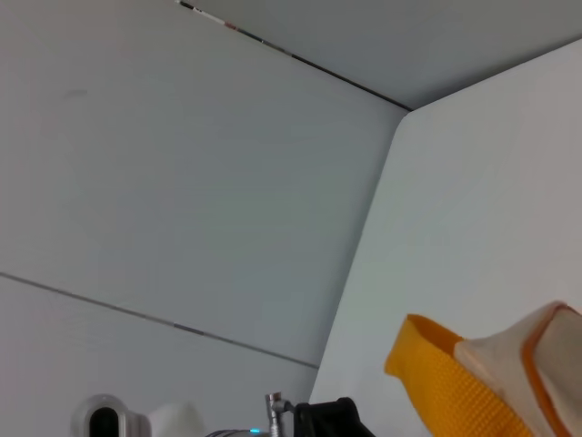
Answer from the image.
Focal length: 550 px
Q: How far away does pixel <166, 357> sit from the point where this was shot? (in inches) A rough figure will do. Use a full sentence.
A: The range from the camera to pixel <166, 357> is 29 in.
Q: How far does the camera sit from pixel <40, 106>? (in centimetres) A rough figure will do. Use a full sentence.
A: Pixel <40, 106> has a depth from the camera of 70 cm.
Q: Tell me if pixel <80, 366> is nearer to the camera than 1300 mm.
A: yes
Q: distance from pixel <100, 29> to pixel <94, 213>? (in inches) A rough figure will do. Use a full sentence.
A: The segment joining pixel <100, 29> and pixel <94, 213> has a length of 10 in.
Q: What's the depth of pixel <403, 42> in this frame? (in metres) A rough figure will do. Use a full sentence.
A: From the viewpoint of this photo, pixel <403, 42> is 0.66 m away.
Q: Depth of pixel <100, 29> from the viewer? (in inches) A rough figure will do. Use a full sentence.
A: From the lens, pixel <100, 29> is about 29 in away.
